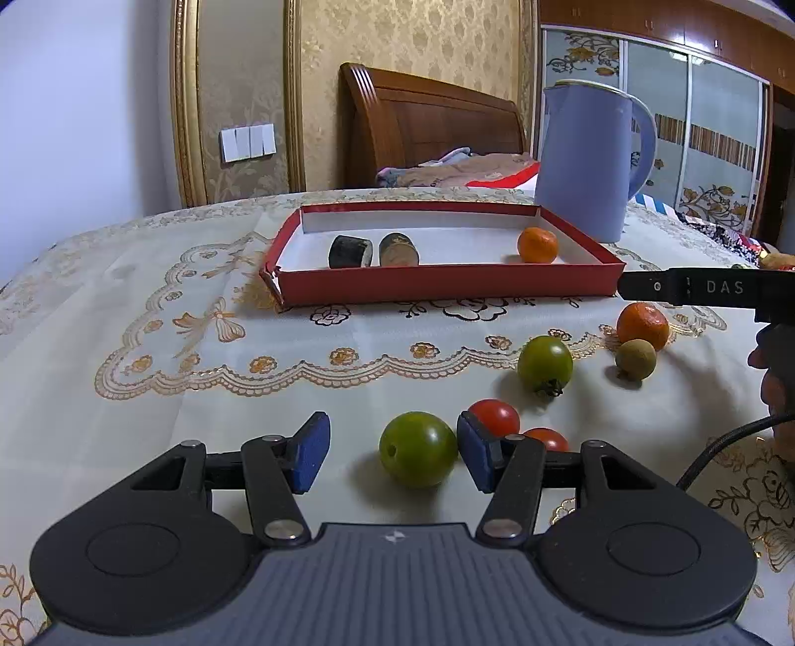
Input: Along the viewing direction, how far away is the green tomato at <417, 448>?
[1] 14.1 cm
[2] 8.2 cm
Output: [1] 14.1 cm
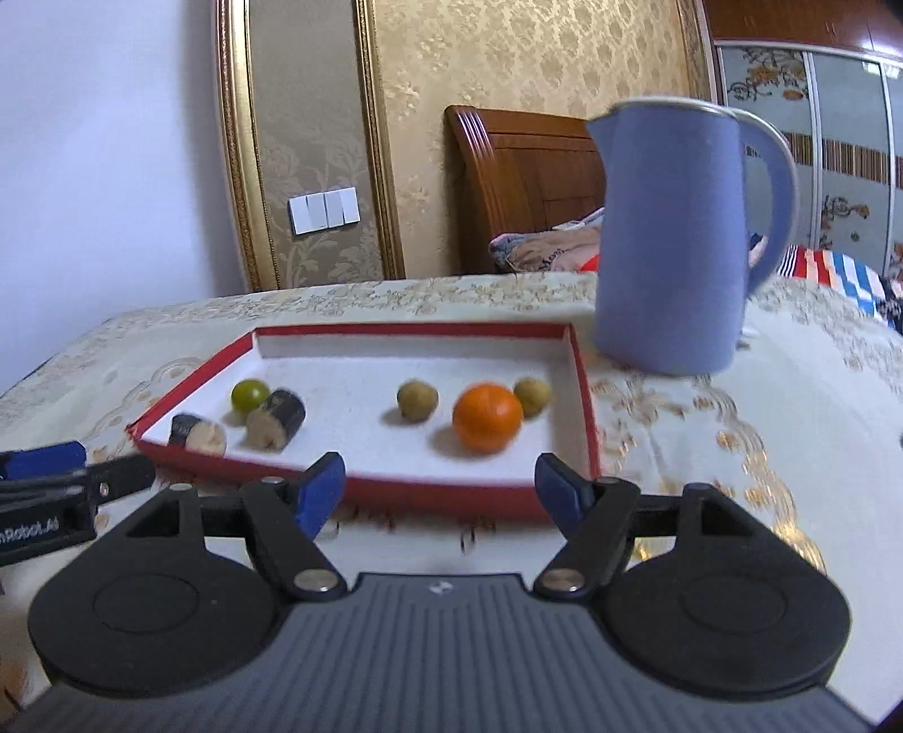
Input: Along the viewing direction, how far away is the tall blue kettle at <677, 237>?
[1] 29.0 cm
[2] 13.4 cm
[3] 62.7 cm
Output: [1] 29.0 cm
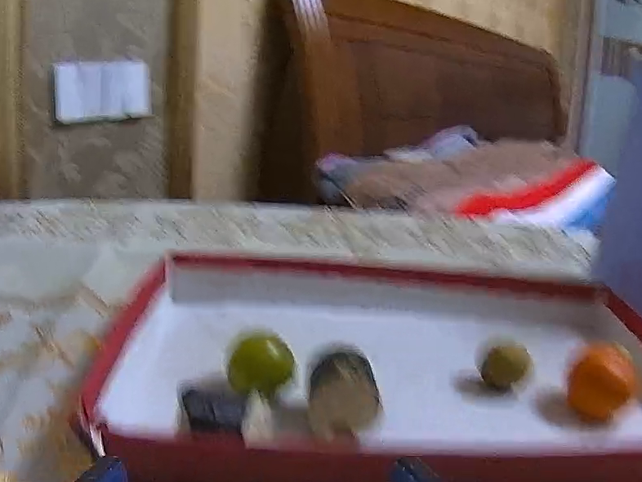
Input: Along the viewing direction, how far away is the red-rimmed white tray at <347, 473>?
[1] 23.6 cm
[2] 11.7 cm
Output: [1] 23.6 cm
